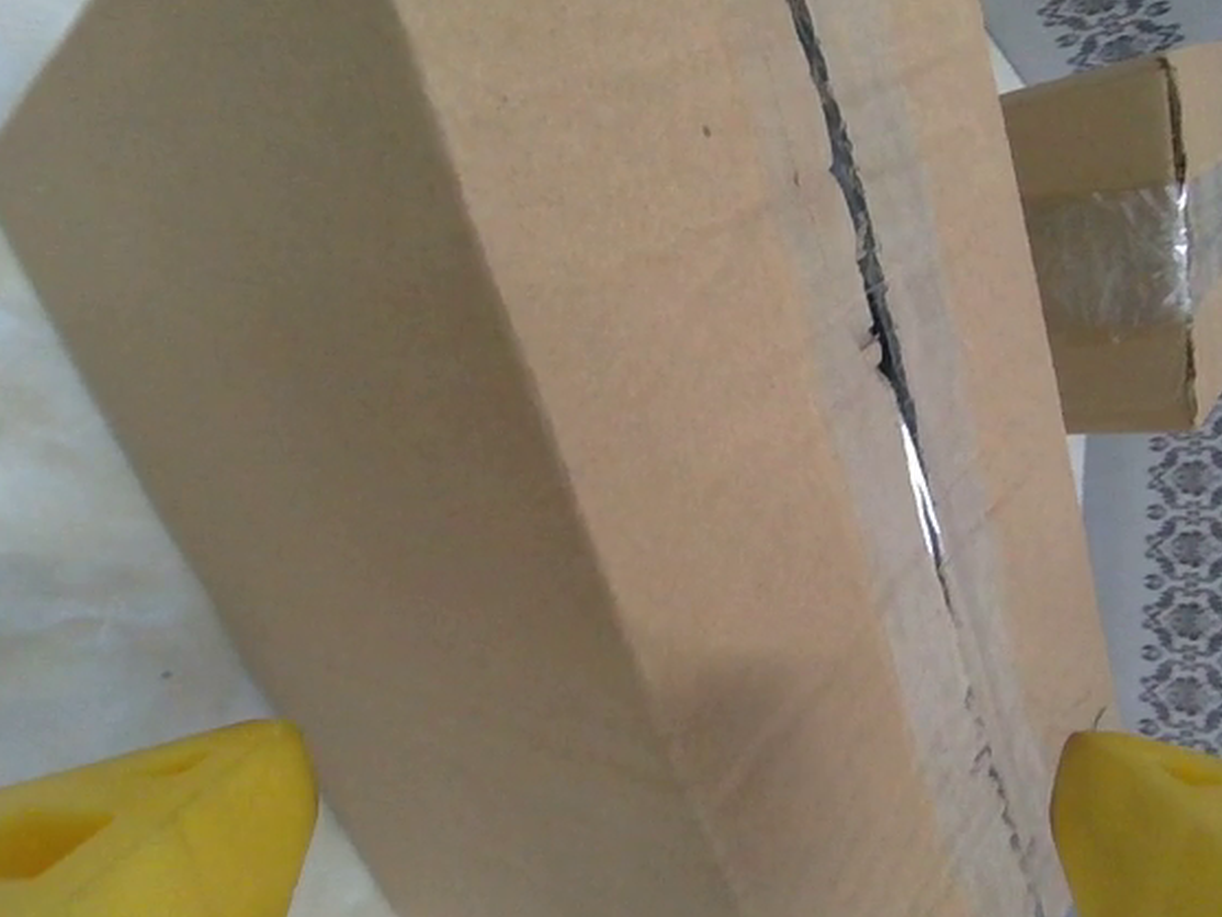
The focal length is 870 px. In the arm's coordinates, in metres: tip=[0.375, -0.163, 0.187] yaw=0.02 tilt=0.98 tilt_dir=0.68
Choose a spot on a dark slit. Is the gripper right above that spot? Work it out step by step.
Dark slit: at (874, 292)
Going straight down, the gripper lands at: (141, 630)
Error right in the picture ≈ 0.049 m
Error up in the picture ≈ 0.063 m
Picture right, in the arm's axes = (cos(yaw), sin(yaw)) = (cos(0.02), sin(0.02)) = (1.000, 0.020)
Picture up, in the arm's axes = (-sin(yaw), cos(yaw)) = (-0.020, 1.000)
Move = error right · picture right + error up · picture up = 0.049 · (1.000, 0.020) + 0.063 · (-0.020, 1.000) = (0.048, 0.064) m
Goal = tip + move = (0.375, -0.163) + (0.048, 0.064) = (0.423, -0.099) m
Length of the move = √(0.048² + 0.064²) = 0.080 m
Lined up (within 0.02 m)? 0.080 ≥ 0.02, so no
